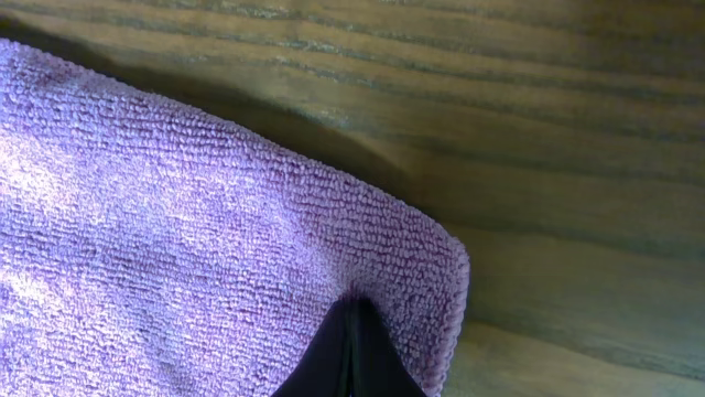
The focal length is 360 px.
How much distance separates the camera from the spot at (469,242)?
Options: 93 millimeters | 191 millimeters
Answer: 93 millimeters
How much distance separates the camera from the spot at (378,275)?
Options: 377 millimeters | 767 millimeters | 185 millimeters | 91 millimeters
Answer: 91 millimeters
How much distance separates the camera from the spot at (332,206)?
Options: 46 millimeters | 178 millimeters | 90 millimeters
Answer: 90 millimeters
